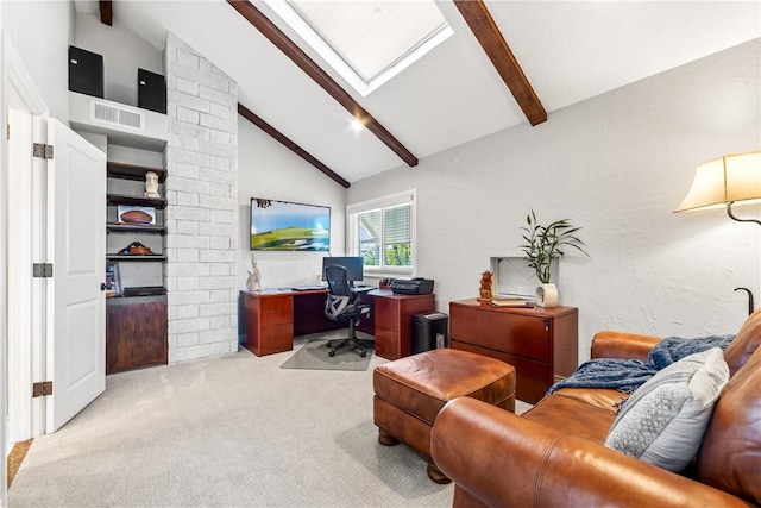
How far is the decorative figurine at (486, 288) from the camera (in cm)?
294.1
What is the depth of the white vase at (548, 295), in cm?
260.0
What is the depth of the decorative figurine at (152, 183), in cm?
338.7
